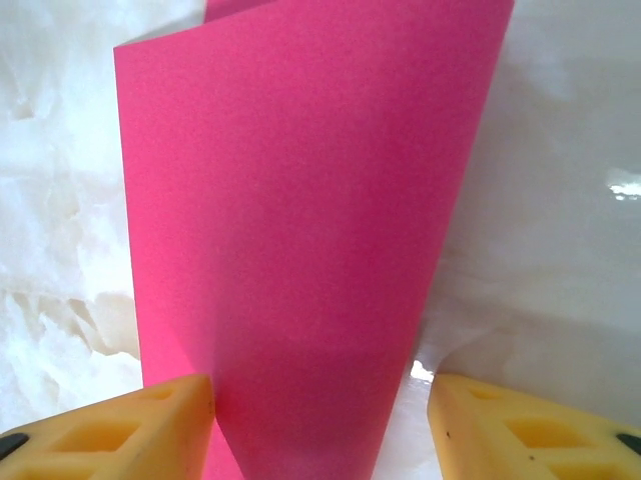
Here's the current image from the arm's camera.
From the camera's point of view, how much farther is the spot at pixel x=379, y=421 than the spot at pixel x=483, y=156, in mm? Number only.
21
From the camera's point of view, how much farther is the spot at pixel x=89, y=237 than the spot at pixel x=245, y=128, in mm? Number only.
39
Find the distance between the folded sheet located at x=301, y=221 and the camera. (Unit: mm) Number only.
87
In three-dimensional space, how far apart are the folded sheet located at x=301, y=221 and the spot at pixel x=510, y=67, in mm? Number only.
50
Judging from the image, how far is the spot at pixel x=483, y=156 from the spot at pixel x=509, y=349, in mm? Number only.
41
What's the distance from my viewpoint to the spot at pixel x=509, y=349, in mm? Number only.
83
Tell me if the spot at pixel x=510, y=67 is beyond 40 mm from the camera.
yes
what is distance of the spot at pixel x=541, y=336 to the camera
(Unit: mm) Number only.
79
